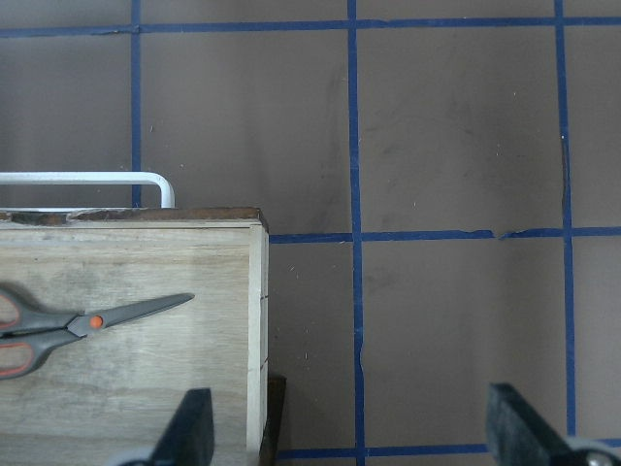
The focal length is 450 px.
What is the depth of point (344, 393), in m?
0.50
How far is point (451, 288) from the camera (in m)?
0.50
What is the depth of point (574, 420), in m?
0.50
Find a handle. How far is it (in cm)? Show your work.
Pixel: (24, 353)
Edges: (36, 334), (41, 365)
Apparent size = sqrt((41 - 36)^2 + (365 - 334)^2) = 31 px
Real size: about 2.7 cm
Depth = focal length * real size / apparent size = 450 * 2.7 / 31 = 39.2 cm
